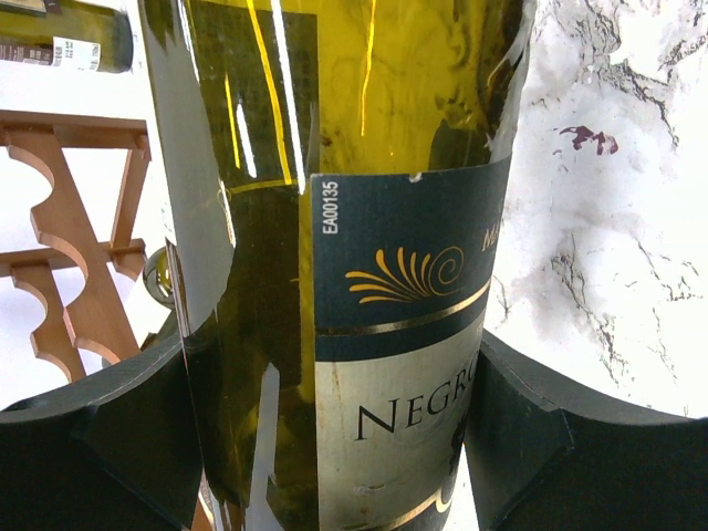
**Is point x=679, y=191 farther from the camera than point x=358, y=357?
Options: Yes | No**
Yes

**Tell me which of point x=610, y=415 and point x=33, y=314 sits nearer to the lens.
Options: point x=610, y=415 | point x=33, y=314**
point x=610, y=415

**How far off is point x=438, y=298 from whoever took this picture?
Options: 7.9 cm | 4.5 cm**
7.9 cm

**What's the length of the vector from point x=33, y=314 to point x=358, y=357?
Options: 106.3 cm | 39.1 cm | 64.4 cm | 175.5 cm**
64.4 cm

